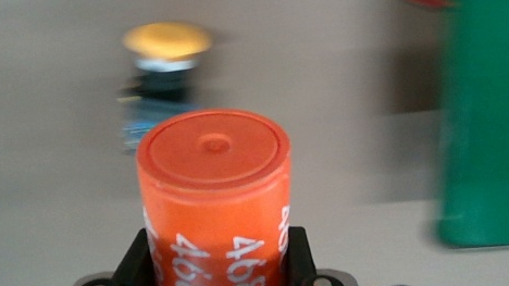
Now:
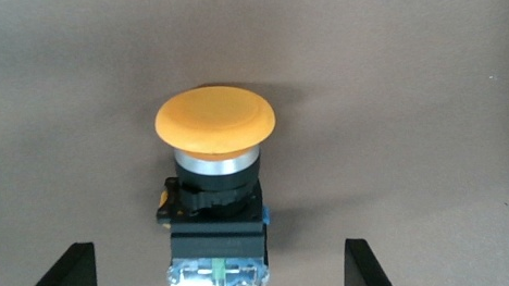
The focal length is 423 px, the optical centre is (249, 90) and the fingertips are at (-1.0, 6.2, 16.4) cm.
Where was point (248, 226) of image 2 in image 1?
[178, 106]
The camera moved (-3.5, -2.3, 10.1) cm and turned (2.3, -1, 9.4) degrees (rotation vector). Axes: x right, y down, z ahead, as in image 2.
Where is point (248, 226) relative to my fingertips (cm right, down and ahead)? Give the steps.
Same point in image 1: (178, 106)
Lens distortion: small
With the camera's turn undone = (178, 106) rotated by (-2.3, 1, -9.4) degrees = (190, 134)
Shift in y = 134 − 226 = -92 px
Pixels from centre = 134 − 90 = 44 px
Depth = (focal length × move down − pixels from centre × move ahead) ÷ shift = (423 × (-2.3) − 44 × 10.1) ÷ (-92) = (-972.9 − 444.4) ÷ (-92) = -1417.3 ÷ (-92) = 15.4 cm
Right of the camera = (x − centre x) × depth ÷ focal length = (248 − 249) × 15.4 ÷ 423 = 0.0 cm
Down from the camera = (y − centre y) × depth ÷ focal length = (226 − 90) × 15.4 ÷ 423 = 5.0 cm
From the fingertips = (right, down, depth) − fingertips = (0.0, 5.0, 15.4) − (-1.0, 6.2, 16.4) = (1.0, -1.2, -1.0) cm
If I closed now, would that point be between the fingertips? maybe
